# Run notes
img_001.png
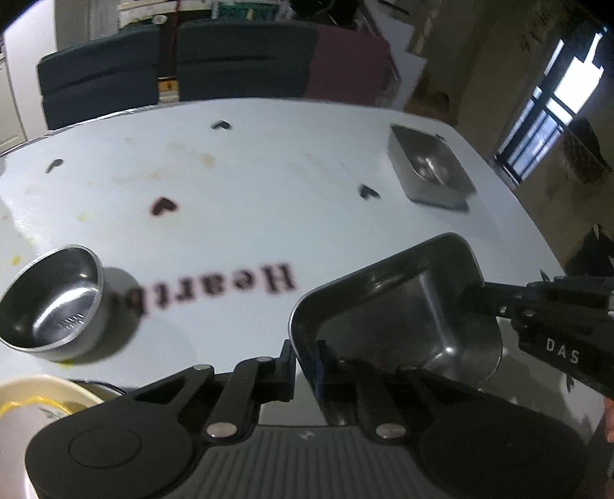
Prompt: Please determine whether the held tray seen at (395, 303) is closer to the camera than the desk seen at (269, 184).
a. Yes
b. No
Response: a. Yes

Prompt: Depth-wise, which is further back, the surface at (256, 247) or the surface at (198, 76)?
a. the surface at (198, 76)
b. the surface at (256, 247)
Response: a. the surface at (198, 76)

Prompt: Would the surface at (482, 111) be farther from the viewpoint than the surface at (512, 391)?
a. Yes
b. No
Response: a. Yes

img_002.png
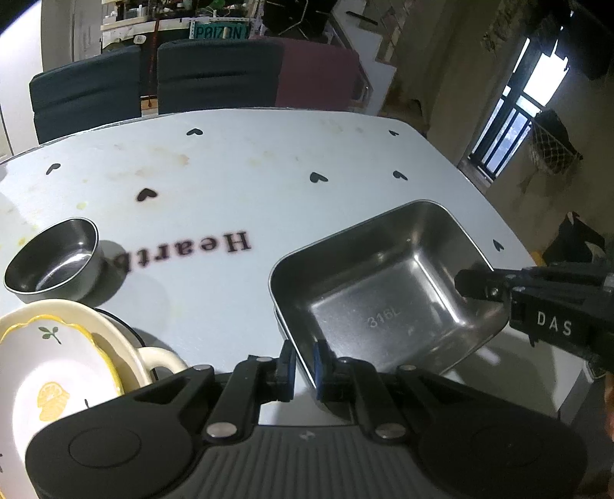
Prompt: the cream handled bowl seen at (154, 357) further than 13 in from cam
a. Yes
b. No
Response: b. No

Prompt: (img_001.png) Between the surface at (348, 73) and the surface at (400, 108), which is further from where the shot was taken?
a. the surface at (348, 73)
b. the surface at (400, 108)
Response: b. the surface at (400, 108)

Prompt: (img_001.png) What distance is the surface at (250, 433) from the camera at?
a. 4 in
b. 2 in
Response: b. 2 in

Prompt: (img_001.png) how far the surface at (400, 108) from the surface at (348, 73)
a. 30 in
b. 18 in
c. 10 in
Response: a. 30 in

